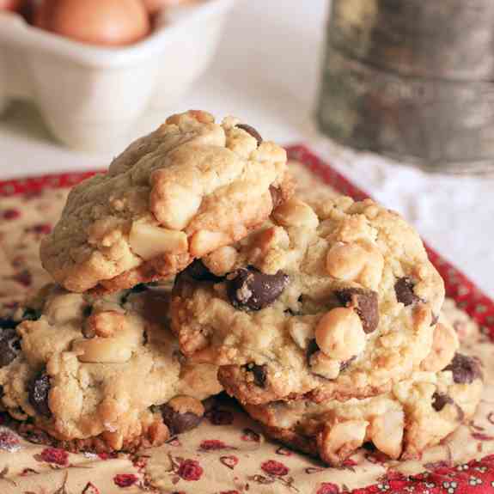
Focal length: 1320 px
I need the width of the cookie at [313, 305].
2.7 inches
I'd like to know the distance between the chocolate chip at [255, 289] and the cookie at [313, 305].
0.6 inches
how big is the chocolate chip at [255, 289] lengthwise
0.6 inches
